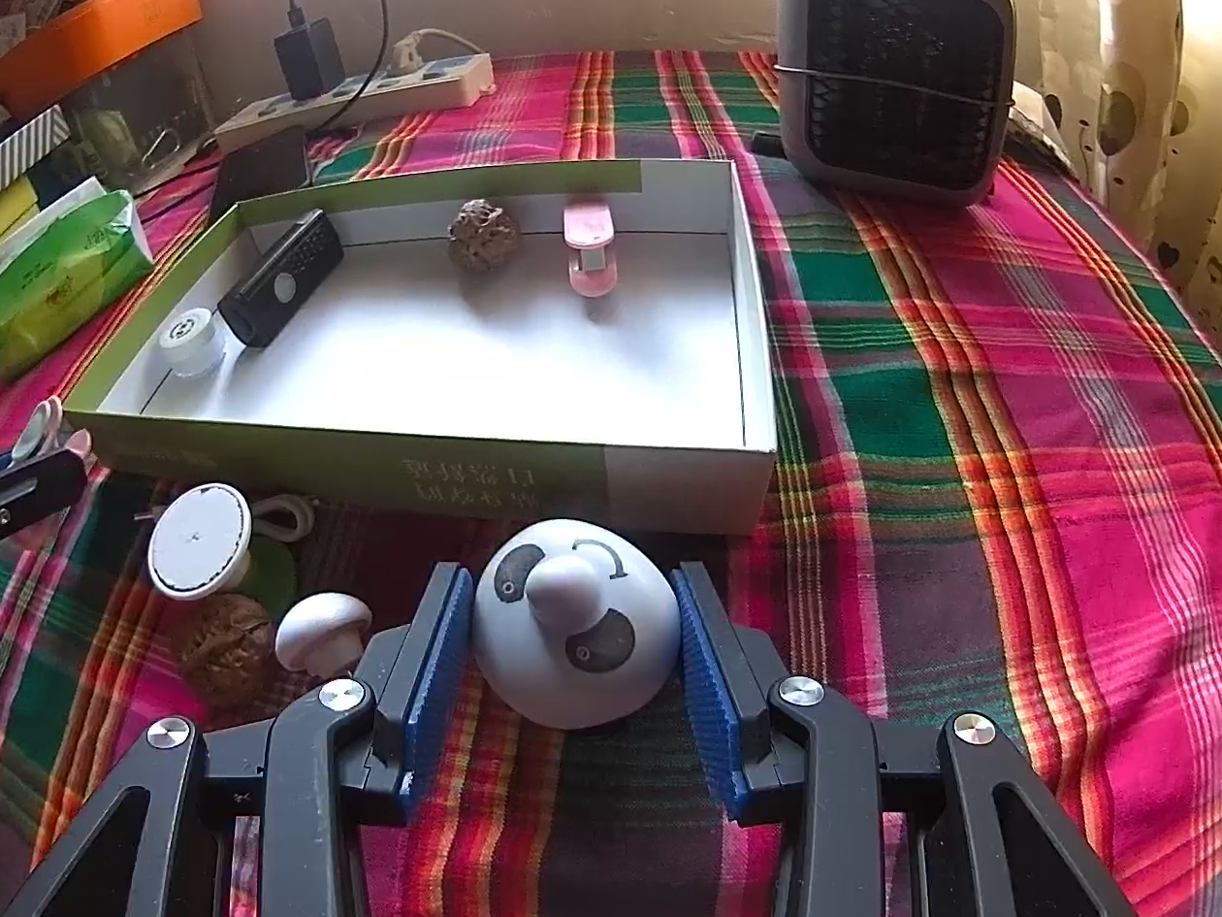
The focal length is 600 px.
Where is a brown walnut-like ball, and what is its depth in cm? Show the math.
Position in the image: (483, 235)
Endpoints: (467, 269), (498, 206)
Size in the image = √((498 - 467)² + (269 - 206)²) = 70 px
Real size ≈ 2.8 cm
Distance = focal length · real size / size in the image = 600 · 2.8 / 70 = 24.0 cm
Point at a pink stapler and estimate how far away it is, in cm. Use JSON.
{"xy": [586, 217], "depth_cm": 21.5}
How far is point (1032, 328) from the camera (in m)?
0.187
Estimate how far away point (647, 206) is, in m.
0.234
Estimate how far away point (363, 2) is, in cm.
47.2
